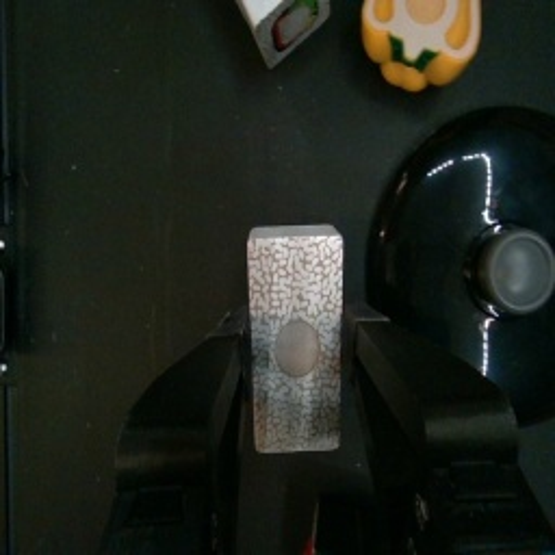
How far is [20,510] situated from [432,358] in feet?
0.795

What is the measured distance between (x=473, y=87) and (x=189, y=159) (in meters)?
0.152

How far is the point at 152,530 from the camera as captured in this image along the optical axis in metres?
0.066

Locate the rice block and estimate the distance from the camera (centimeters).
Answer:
[295, 339], 12.1 centimeters

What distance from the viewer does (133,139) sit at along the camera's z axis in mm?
195

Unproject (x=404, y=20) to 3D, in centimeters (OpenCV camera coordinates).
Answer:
(5.5, -8.4, 14.8)

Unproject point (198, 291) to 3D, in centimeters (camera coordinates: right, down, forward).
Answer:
(-4.5, 0.7, 18.9)

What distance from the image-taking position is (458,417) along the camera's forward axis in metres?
0.072

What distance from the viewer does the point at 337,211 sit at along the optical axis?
0.179 m

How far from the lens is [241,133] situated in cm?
18.7

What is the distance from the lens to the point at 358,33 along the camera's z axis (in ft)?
0.588

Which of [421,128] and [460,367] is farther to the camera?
[421,128]

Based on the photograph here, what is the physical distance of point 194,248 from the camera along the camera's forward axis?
7.45 inches

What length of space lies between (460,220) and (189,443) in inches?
5.88

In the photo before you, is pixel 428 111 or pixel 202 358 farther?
pixel 428 111

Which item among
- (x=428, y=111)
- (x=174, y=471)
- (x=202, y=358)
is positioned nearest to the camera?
(x=174, y=471)

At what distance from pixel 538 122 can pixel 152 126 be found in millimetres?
201

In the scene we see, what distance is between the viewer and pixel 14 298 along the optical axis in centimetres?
20.3
